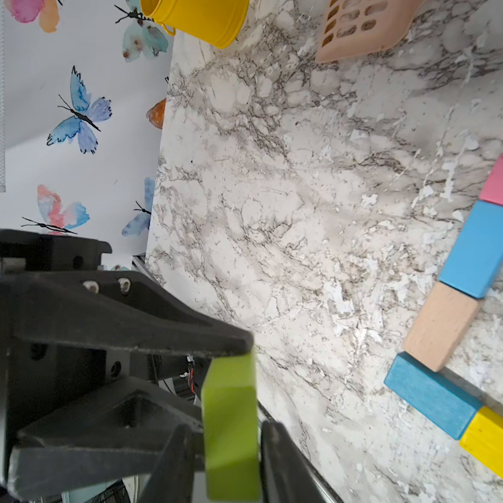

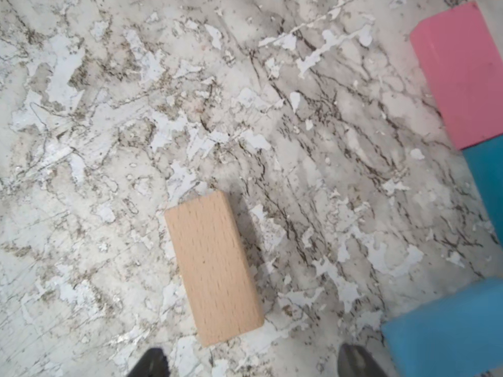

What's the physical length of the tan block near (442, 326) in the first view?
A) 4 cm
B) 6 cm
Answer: B
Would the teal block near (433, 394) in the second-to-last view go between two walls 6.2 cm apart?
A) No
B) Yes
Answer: B
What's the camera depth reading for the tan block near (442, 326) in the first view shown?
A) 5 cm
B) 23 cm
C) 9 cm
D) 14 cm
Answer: B
